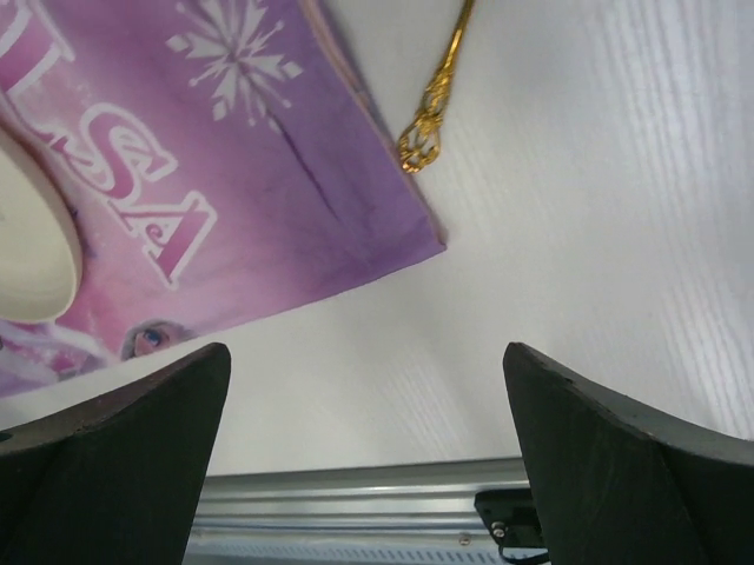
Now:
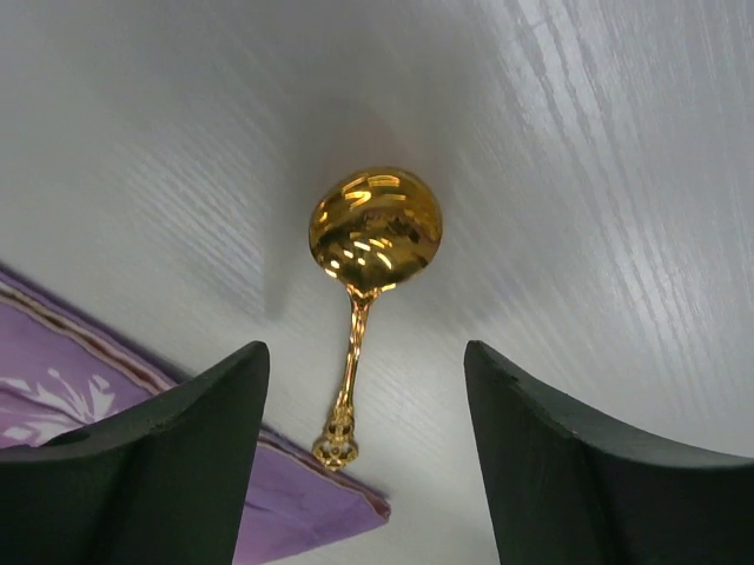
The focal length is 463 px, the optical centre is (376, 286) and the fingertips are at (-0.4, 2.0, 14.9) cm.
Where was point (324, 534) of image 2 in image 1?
[379, 265]
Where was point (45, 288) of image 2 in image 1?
out of view
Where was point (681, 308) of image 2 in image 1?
out of view
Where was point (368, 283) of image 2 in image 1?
out of view
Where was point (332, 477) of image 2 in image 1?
[407, 181]
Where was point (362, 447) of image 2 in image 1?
[443, 146]
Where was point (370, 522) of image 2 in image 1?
[428, 247]
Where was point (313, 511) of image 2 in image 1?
[376, 235]
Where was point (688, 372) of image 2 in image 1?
out of view
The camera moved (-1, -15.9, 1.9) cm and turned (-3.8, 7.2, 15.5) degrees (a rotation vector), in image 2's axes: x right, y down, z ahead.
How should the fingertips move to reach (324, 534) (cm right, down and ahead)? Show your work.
In image 1: (379, 265)
Lens distortion: small
Corrected for the turn = (379, 265) rotated by (3.8, -7.2, -15.5) degrees = (311, 242)
Parallax in y = 242 − 534 = -292 px
Pixels from centre = 242 − 286 = -44 px
Depth = (focal length × move down − pixels from centre × move ahead) ÷ parallax = (463 × (-15.9) − (-44) × 1.9) ÷ (-292) = (-7361.7 − (-83.6)) ÷ (-292) = -7278.1 ÷ (-292) = 24.9 cm
Right of the camera ≈ -2.8 cm
Down from the camera ≈ 13.5 cm
From the fingertips = (right, down, depth) − fingertips = (-2.8, 13.5, 24.9) − (-0.4, 2.0, 14.9) = (-2.4, 11.5, 10.0) cm
Would closing now pinch that exact spot? no
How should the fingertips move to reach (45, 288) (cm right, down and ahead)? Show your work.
In image 1: out of view, so can't triangulate
Depth ≈ 14.3 cm
Right of the camera ≈ -10.4 cm
Down from the camera ≈ 0.1 cm
From the fingertips = (right, down, depth) − fingertips = (-10.4, 0.1, 14.3) − (-0.4, 2.0, 14.9) = (-10.0, -1.9, -0.6) cm
Would closing now pinch that exact spot? no
